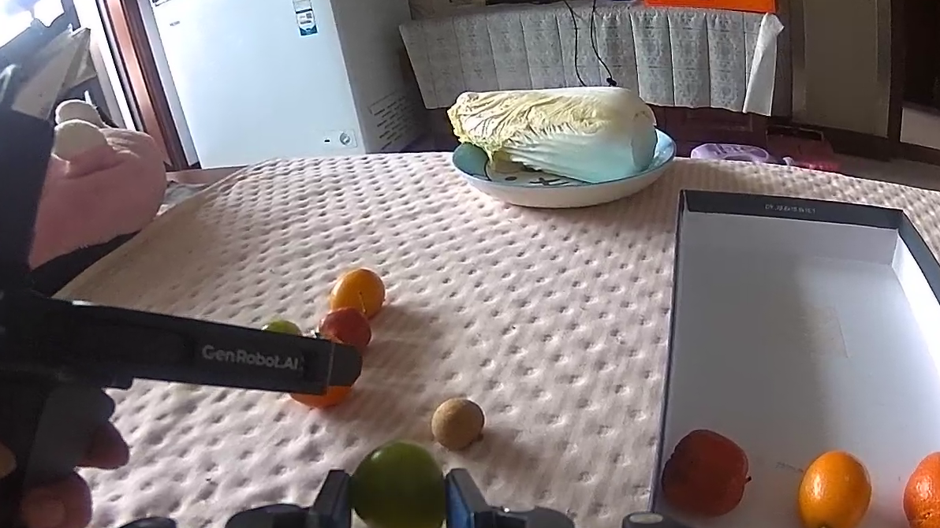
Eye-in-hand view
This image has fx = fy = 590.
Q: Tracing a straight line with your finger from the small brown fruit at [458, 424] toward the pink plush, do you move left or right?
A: Left.
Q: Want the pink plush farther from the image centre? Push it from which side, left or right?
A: Right.
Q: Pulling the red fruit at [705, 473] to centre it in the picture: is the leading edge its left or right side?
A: Left.
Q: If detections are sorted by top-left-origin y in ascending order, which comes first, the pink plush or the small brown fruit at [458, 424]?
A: The pink plush.
